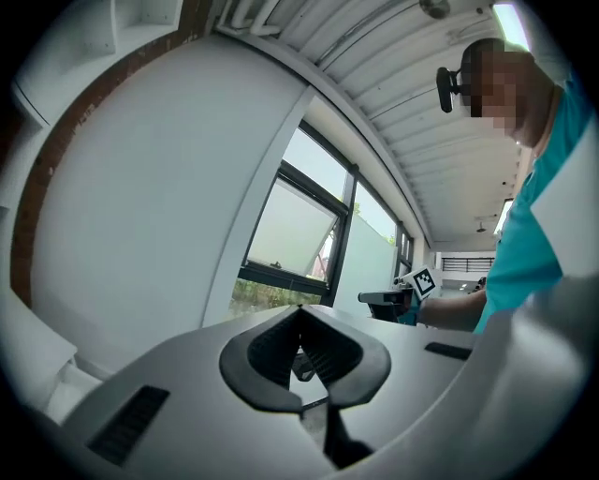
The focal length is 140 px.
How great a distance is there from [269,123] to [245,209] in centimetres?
57.1

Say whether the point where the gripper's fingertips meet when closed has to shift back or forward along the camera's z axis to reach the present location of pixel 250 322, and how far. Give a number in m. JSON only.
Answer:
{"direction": "back", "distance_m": 0.034}

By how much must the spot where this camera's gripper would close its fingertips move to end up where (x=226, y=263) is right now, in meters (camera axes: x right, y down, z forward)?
(-0.321, 0.056, 0.458)

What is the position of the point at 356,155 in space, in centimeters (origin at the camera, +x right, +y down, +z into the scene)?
(66.9, -98.6, 146.6)

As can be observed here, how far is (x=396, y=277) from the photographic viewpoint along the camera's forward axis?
2247 mm

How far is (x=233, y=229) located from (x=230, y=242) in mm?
59

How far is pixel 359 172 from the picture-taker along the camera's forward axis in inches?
67.49

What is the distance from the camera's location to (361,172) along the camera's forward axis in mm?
1706

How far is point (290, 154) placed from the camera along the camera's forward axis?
3.958ft

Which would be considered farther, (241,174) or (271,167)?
(271,167)

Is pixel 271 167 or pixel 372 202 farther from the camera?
pixel 372 202

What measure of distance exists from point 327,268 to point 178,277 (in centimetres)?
121.0

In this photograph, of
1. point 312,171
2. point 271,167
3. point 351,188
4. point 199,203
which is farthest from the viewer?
point 351,188

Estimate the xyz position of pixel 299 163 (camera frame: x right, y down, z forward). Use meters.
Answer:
(-0.004, -0.716, 1.258)

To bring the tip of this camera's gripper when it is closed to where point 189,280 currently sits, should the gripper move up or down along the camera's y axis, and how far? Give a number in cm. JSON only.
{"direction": "down", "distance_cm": 12.1}

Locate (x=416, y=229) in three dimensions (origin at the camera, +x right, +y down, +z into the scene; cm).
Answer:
(254.5, -20.2, 254.8)

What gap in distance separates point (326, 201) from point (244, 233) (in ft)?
2.979

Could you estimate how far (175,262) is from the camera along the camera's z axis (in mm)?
458

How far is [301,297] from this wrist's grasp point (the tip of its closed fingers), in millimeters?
1223

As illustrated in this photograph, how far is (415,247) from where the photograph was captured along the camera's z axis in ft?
9.462

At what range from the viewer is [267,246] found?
47.24 inches

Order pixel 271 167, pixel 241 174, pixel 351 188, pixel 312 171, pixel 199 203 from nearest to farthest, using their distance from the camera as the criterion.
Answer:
pixel 199 203 → pixel 241 174 → pixel 271 167 → pixel 312 171 → pixel 351 188

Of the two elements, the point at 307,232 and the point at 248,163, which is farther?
the point at 307,232

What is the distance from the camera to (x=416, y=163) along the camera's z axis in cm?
149.7

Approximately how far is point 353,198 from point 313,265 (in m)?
0.880

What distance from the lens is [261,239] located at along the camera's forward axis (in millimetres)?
1165

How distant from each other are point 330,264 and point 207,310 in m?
1.118
